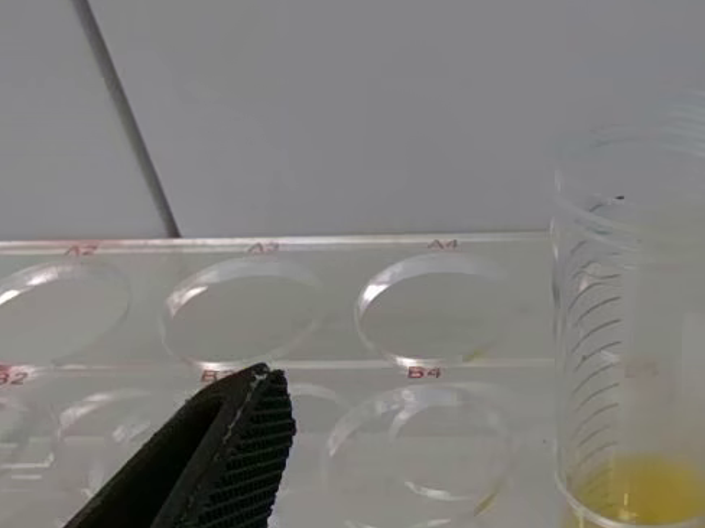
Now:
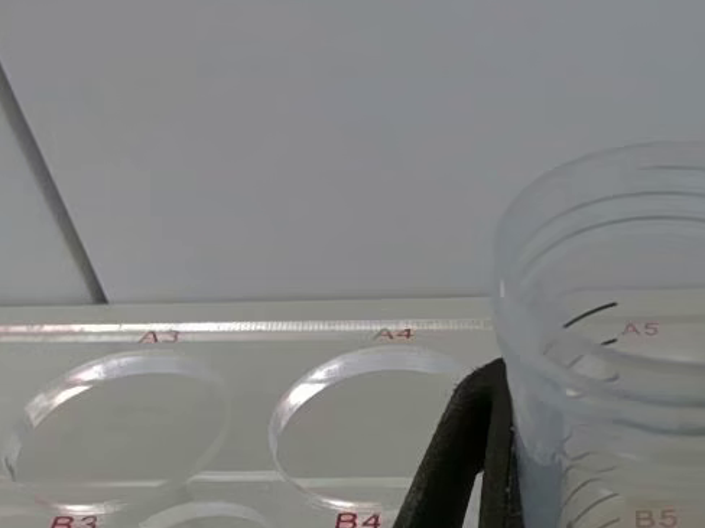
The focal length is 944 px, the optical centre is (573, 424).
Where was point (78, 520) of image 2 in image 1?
[220, 372]
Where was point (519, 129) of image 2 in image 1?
[542, 81]
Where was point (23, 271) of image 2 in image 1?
[153, 198]
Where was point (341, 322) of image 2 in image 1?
[403, 236]
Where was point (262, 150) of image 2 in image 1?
[343, 100]
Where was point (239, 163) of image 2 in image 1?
[325, 110]
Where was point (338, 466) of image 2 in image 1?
[406, 341]
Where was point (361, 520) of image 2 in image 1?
[427, 371]
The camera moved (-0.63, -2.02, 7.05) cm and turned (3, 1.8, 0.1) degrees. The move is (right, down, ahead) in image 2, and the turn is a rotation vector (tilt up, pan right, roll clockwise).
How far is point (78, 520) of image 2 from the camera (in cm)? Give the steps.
In image 1: (220, 372)
Lens distortion: small
Without the rotation = (220, 372) rotated by (-3, -1.8, -0.1) degrees = (186, 422)
Disparity in x = 186 - 78 = 108 px
Pixels from centre = 186 - 573 = -387 px
Depth = (focal length * move right - pixels from centre * move ahead) / disparity = (944 * (-0.63) - (-387) * 7.05) / 108 = (-594.72 - (-2728.35)) / 108 = 2133.63 / 108 = 19.8 cm
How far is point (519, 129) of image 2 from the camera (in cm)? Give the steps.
In image 1: (542, 81)
Lens distortion: small
Without the rotation = (542, 81) rotated by (-3, -1.8, -0.1) degrees = (513, 136)
Disparity in y = 136 - 129 = 7 px, too small to triangulate
Depth ≈ 23.2 cm
